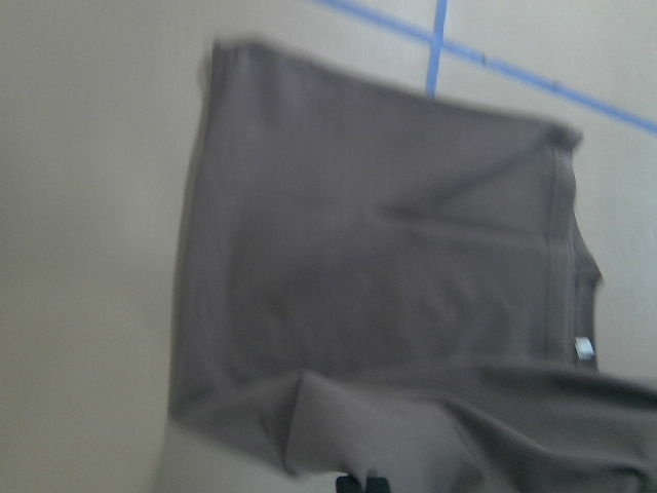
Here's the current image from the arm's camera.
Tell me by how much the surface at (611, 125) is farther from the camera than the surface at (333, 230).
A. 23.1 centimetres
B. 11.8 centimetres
B.

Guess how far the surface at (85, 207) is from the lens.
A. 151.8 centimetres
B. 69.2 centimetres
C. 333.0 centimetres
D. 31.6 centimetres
D.

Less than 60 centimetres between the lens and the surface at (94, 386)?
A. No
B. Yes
B.

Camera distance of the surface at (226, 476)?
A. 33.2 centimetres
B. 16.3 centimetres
A.

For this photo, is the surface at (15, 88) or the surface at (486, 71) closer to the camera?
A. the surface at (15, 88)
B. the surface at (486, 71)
A.

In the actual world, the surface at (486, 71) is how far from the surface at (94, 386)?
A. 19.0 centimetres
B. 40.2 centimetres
B.

